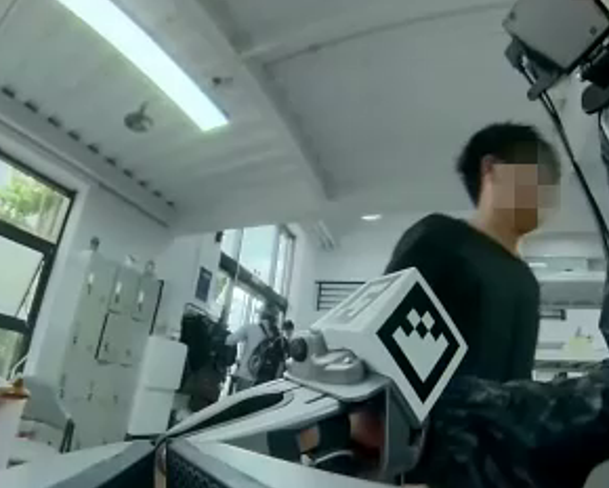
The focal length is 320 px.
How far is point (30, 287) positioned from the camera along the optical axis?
2133 mm

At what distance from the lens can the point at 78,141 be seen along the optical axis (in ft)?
7.994

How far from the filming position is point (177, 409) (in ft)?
10.021

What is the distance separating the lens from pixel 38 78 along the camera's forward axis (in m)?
1.818

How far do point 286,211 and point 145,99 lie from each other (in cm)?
168.8

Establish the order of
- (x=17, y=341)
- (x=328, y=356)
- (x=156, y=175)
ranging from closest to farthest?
(x=328, y=356)
(x=17, y=341)
(x=156, y=175)

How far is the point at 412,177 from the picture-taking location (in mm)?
3009

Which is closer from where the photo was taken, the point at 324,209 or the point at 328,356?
the point at 328,356

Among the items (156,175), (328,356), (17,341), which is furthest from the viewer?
(156,175)

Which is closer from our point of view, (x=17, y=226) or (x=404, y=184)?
(x=17, y=226)

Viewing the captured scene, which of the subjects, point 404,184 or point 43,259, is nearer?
point 43,259

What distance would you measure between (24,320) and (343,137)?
10.636 ft

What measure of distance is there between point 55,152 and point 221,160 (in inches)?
62.14

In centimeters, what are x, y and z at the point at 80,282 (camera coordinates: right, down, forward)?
(-174.0, 28.9, 206.2)

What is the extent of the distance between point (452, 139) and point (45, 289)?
3.699 meters

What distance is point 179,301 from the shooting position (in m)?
3.302

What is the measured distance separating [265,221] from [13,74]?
2710 mm

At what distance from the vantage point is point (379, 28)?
1.770 metres

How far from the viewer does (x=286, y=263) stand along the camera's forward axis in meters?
4.825

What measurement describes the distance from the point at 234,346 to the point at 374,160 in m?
2.500

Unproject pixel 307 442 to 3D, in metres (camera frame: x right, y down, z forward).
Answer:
(0.008, 0.106, 0.160)

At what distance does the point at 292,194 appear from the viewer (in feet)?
10.844

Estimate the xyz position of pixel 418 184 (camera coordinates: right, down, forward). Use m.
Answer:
(1.051, -0.541, 3.081)
